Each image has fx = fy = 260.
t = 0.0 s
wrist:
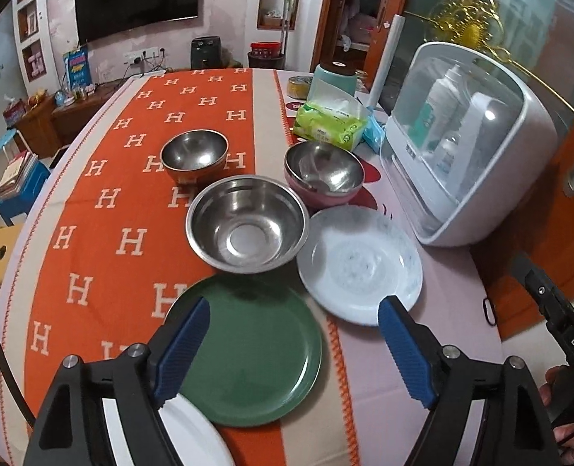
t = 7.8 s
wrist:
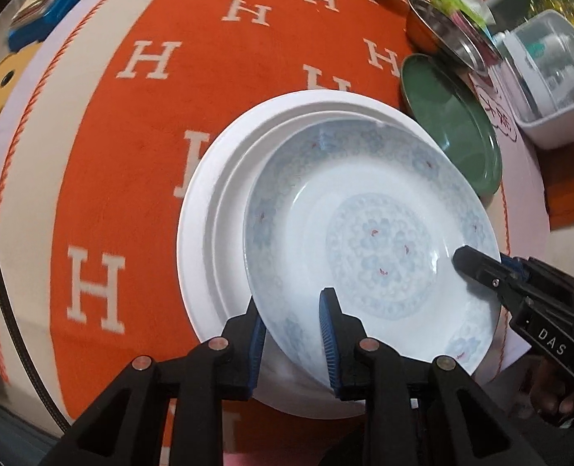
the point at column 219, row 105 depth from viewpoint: 155 mm.
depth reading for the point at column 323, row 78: 183 mm.
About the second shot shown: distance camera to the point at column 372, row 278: 141 mm.
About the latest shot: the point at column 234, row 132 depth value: 134 mm.
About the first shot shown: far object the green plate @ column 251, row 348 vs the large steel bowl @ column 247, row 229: The large steel bowl.
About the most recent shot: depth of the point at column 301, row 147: 135 mm.
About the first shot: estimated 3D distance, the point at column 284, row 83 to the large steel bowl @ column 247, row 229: 561 mm.
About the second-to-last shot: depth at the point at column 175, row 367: 75 mm.
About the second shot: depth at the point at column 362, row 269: 141 mm.
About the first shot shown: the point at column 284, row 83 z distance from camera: 684 mm.
